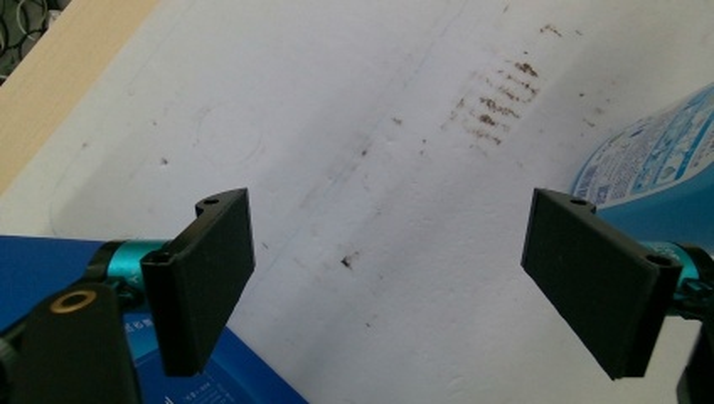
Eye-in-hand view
In this image, is the point at (509, 36) over 20 inches away from the camera? (yes/no)
=> no
what is distance of the point at (128, 61) to the camera
A rough figure will do.
=> 11 inches
Could you work out the distance between the point at (34, 66) and the point at (128, 61)? A rough figure will do.
=> 4 inches
If I'm looking through this camera, how far away is the point at (519, 46)? A rough figure will do.
=> 10 inches
the camera and the point at (583, 147) less than 19 inches apart? (yes/no)
=> yes
How far is the point at (583, 147) located from the point at (509, 36)? A rough figure will do.
=> 4 inches
Guess how far the point at (34, 66) is from the lens. A rough figure will do.
=> 13 inches
Depth check: which is nearer the camera, the point at (477, 253) or the point at (17, 184)?
=> the point at (477, 253)
